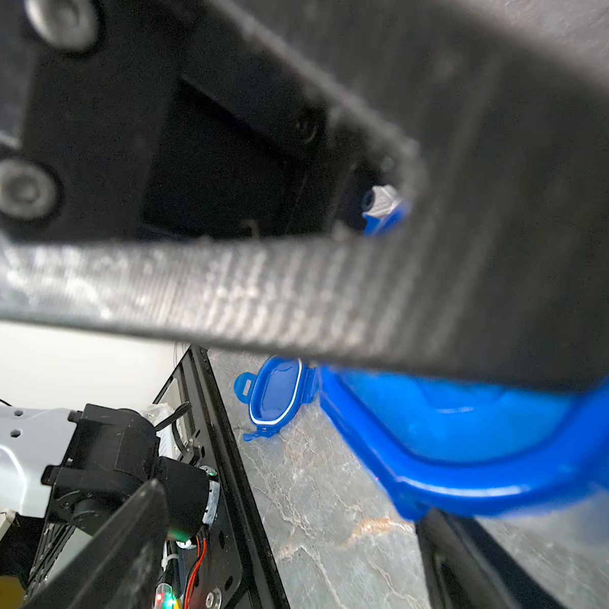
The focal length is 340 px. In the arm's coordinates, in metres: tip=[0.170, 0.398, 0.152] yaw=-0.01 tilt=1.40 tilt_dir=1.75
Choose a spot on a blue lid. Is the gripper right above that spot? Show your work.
Blue lid: at (275, 390)
Going straight down, the gripper lands at: (513, 588)
Error right in the image ≈ -0.163 m
Error up in the image ≈ 0.178 m
Image right, in the arm's axes = (cos(yaw), sin(yaw)) = (cos(-0.01), sin(-0.01)) = (1.000, -0.010)
Image up, in the arm's axes = (-sin(yaw), cos(yaw)) = (0.010, 1.000)
Move = error right × image right + error up × image up = -0.163 × (1.000, -0.010) + 0.178 × (0.010, 1.000) = (-0.161, 0.180) m
Goal = tip + move = (0.170, 0.398) + (-0.161, 0.180) = (0.009, 0.578) m
Length of the move = √((-0.161)² + 0.180²) = 0.241 m
Lined up (within 0.02 m)? 0.241 ≥ 0.02, so no
